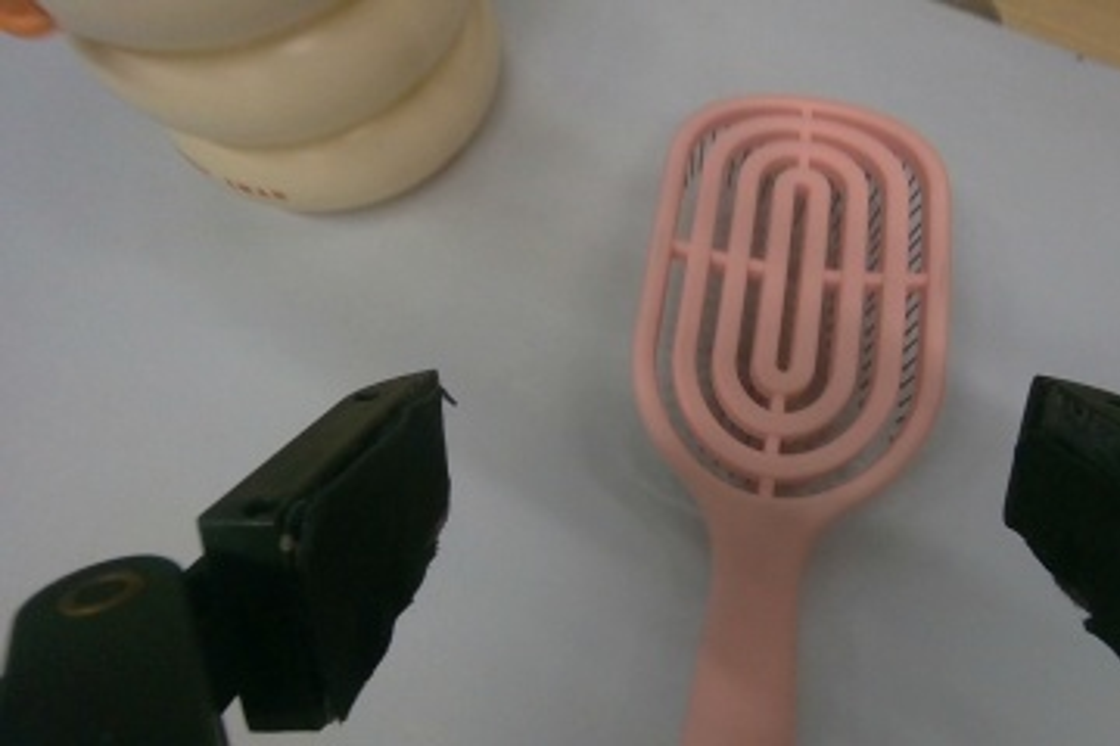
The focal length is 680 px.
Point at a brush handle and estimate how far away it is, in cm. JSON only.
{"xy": [745, 691], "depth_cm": 14.4}
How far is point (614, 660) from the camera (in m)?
0.169
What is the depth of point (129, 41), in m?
0.138
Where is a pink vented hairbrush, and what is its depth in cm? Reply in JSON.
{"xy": [794, 296], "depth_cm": 16.6}
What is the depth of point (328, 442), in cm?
7.2
